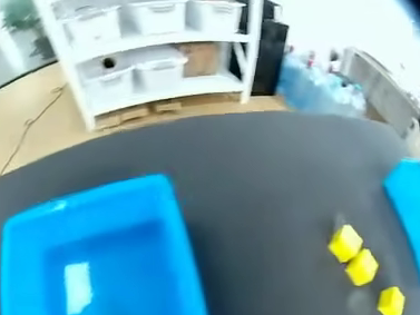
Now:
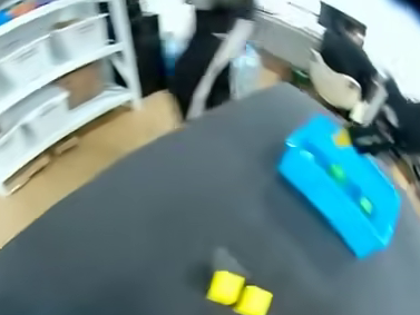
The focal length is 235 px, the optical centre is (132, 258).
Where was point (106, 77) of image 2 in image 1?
[223, 63]
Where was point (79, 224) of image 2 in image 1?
[224, 139]
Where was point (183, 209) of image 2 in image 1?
[315, 170]
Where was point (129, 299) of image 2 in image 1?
[263, 217]
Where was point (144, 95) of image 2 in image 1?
[252, 93]
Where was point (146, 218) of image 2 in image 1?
[285, 161]
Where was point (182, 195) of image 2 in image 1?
[314, 160]
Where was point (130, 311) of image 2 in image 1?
[262, 228]
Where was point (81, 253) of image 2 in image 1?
[223, 161]
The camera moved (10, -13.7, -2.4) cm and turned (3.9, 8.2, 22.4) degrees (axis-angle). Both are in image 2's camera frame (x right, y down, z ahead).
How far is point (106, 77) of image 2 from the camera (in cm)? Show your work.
Same point in image 1: (223, 63)
Lens distortion: too large to triangulate
Depth by eye ≈ 133.3 cm
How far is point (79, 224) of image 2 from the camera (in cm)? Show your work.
Same point in image 1: (224, 139)
Lens distortion: too large to triangulate
Depth by eye ≈ 35.0 cm
